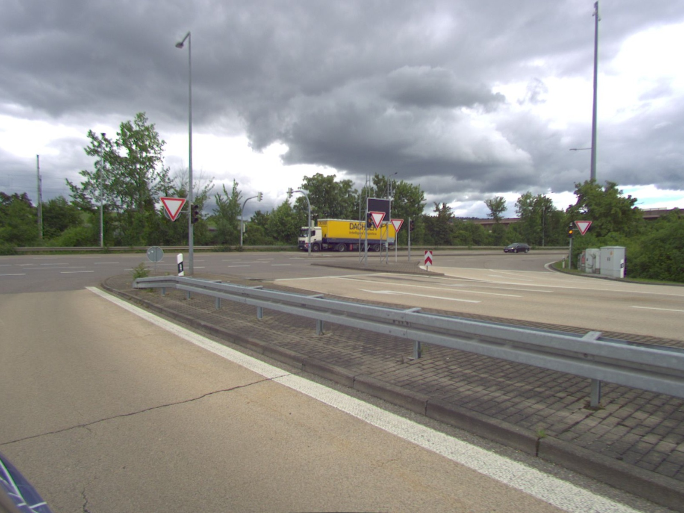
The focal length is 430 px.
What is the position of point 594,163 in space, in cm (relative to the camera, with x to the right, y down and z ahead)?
(2511, -902, 4241)

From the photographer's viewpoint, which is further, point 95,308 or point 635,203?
point 635,203

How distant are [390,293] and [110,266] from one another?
66.5 feet

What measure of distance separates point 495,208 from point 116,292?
74.0 metres

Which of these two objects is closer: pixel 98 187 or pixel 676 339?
pixel 676 339

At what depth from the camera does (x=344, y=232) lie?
55080 mm

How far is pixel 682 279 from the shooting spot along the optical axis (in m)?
22.2

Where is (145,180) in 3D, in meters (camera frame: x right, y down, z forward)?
(-21.62, -8.19, 47.00)

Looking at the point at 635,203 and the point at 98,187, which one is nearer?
the point at 635,203

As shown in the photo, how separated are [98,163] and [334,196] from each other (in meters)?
28.1

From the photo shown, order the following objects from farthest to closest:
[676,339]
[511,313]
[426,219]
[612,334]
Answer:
[426,219] → [511,313] → [612,334] → [676,339]

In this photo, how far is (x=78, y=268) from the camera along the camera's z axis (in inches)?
973

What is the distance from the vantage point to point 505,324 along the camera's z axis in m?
7.21

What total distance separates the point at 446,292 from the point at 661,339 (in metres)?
7.84

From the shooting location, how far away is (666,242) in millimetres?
23048

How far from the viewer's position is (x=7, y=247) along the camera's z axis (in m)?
37.5

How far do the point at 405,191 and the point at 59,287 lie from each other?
5491 cm

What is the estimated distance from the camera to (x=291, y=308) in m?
6.57

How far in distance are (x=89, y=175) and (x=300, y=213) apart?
24196 mm

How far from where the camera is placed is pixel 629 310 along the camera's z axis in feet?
30.7

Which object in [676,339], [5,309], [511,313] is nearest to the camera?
[676,339]

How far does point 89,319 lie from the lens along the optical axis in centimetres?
910

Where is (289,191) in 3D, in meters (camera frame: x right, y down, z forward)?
(-5.27, -6.32, 42.49)
